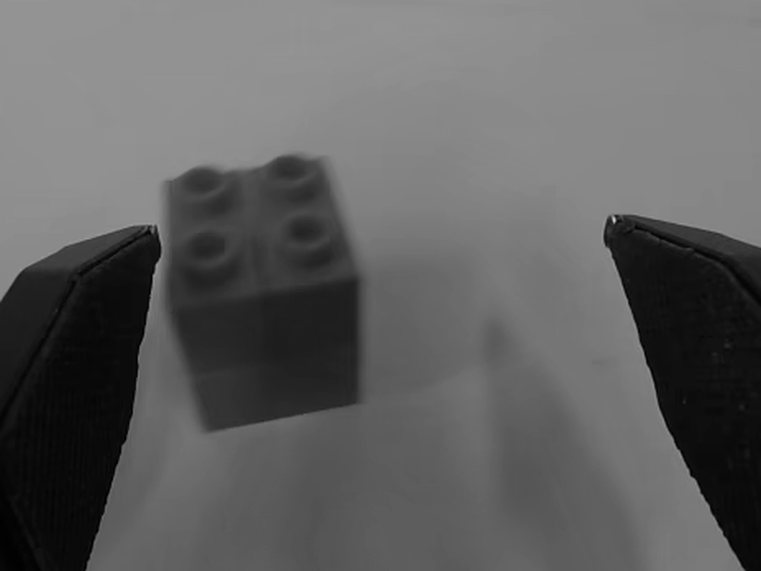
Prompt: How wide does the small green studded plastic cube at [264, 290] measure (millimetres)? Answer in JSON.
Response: {"value_mm": 31}

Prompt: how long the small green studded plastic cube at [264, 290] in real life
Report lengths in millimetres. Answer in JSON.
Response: {"value_mm": 49}

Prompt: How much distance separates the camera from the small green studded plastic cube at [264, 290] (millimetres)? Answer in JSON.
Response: {"value_mm": 106}

